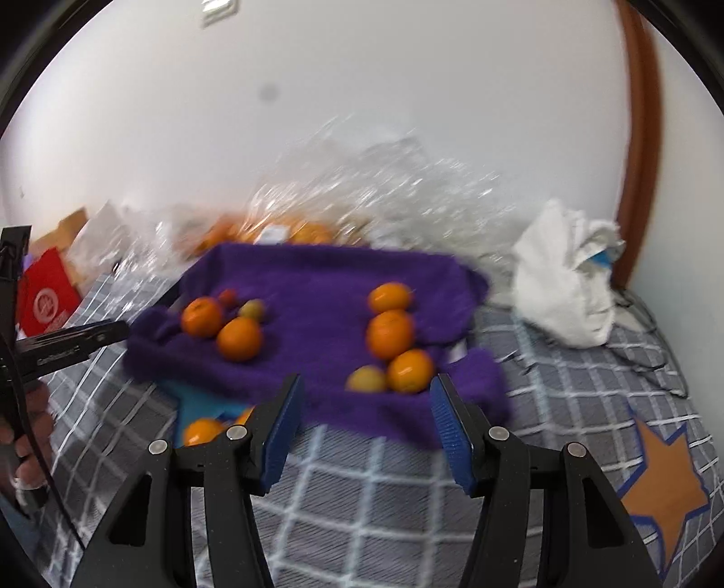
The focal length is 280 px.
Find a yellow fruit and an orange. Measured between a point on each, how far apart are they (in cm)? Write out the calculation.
Yellow fruit: pixel (368, 378), depth ≈ 19.4 cm
Orange: pixel (411, 372), depth ≈ 19.2 cm
Difference across the image ≈ 3.1 cm
Depth difference = 19.4 - 19.2 = 0.2 cm
Distance = sqrt(difference across the image^2 + depth difference^2) = sqrt(3.1^2 + 0.2^2) = 3.1 cm
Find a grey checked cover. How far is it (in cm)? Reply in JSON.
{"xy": [358, 511], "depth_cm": 13.7}
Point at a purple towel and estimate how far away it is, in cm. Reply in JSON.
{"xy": [312, 291], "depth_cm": 31.7}
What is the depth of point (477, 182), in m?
0.35
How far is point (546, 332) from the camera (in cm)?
24.3
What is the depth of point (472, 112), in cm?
34.2
